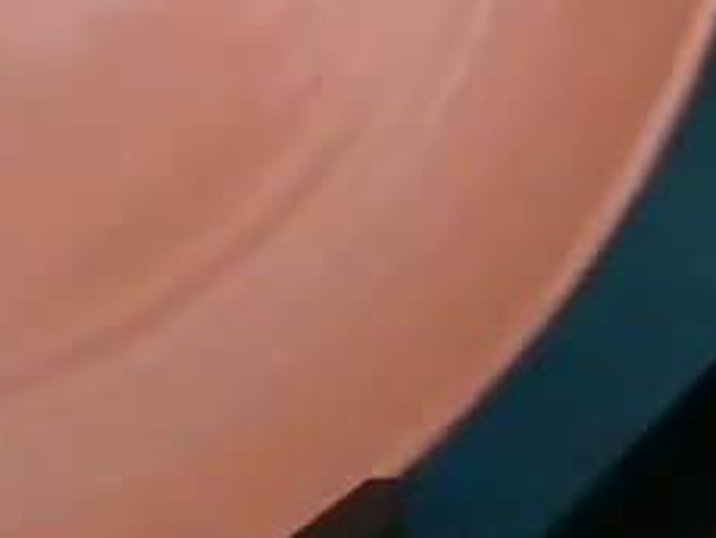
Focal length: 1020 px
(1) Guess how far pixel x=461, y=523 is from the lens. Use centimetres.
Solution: 16.5
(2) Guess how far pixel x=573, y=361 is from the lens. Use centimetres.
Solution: 16.4
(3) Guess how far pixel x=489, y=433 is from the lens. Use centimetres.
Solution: 16.3
